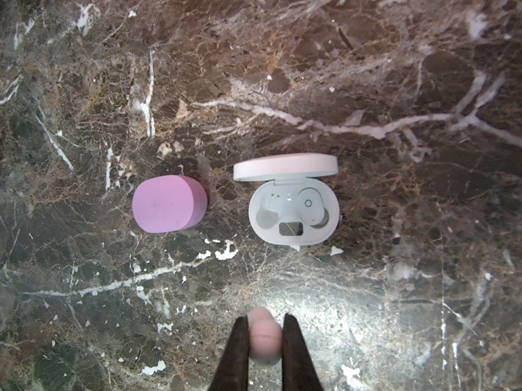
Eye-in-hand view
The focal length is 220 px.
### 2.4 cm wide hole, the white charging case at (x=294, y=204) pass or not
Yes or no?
no

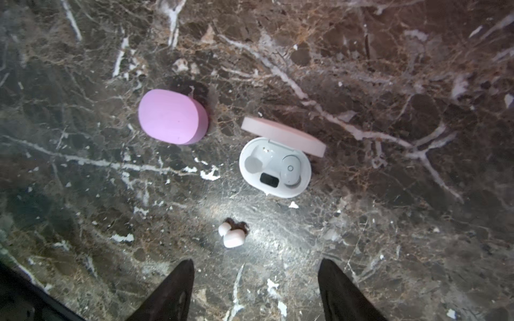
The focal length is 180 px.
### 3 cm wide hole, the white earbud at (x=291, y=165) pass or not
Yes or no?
yes

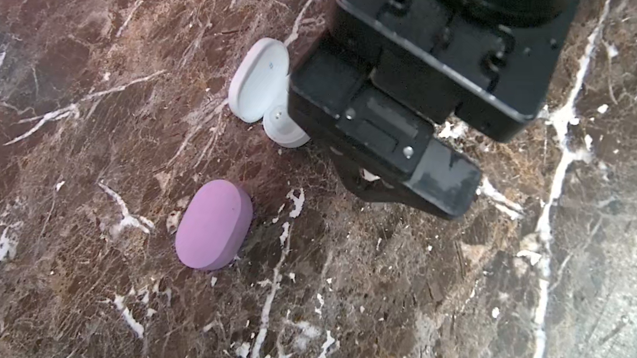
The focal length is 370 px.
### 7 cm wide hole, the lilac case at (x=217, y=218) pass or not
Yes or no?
yes

